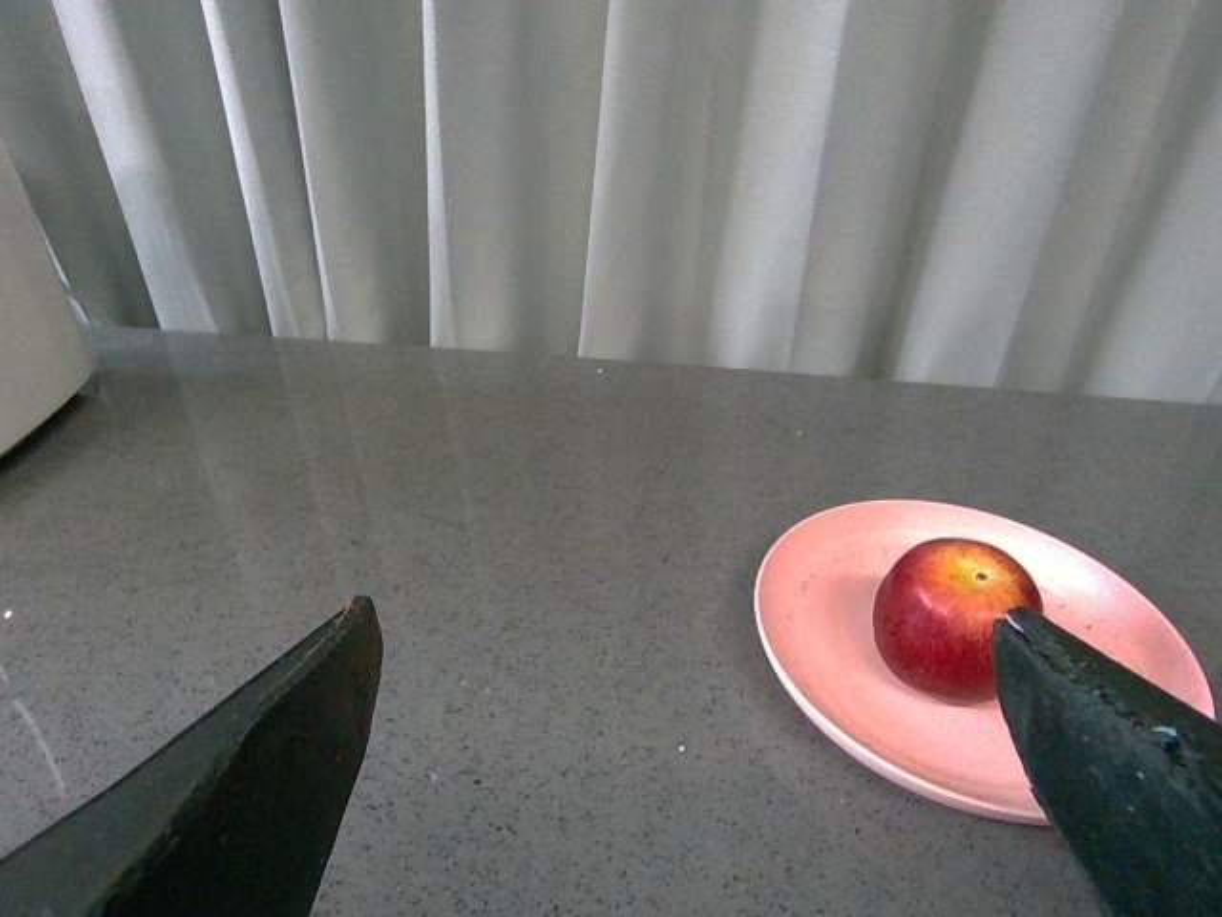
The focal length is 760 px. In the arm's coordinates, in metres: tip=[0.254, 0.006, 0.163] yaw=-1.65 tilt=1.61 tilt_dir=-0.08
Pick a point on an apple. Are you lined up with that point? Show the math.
Apple: at (944, 593)
Going straight down, the gripper lands: below the image
Error right in the image ≈ 0.156 m
Error up in the image ≈ 0.212 m
Image right, in the arm's axes = (cos(yaw), sin(yaw)) = (cos(-1.65), sin(-1.65)) = (-0.079, -0.997)
Image up, in the arm's axes = (-sin(yaw), cos(yaw)) = (0.997, -0.079)
Move = error right × image right + error up × image up = 0.156 × (-0.079, -0.997) + 0.212 × (0.997, -0.079) = (0.199, -0.172) m
New position = tip + move = (0.254, 0.006) + (0.199, -0.172) = (0.453, -0.166) m
Distance to move = √(0.199² + (-0.172)²) = 0.263 m
Lined up (within 0.02 m)? 0.263 ≥ 0.02, so no
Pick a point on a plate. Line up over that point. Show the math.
Plate: at (821, 654)
Going straight down, the gripper lands: below the image
Error right in the image ≈ 0.113 m
Error up in the image ≈ 0.237 m
Image right, in the arm's axes = (cos(yaw), sin(yaw)) = (cos(-1.65), sin(-1.65)) = (-0.079, -0.997)
Image up, in the arm's axes = (-sin(yaw), cos(yaw)) = (0.997, -0.079)
Move = error right × image right + error up × image up = 0.113 × (-0.079, -0.997) + 0.237 × (0.997, -0.079) = (0.227, -0.131) m
New position = tip + move = (0.254, 0.006) + (0.227, -0.131) = (0.481, -0.125) m
Distance to move = √(0.227² + (-0.131)²) = 0.262 m
Lined up before moving (within 0.02 m)? 0.262 ≥ 0.02, so no
